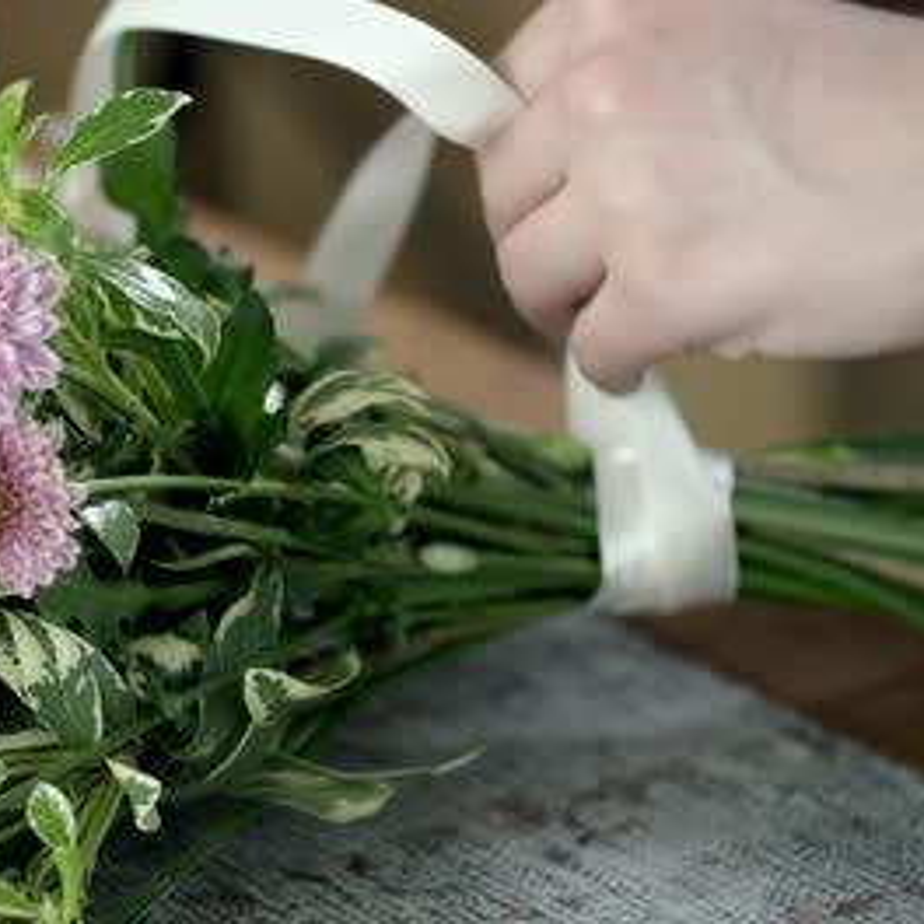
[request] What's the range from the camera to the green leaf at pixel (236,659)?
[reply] around 854 millimeters
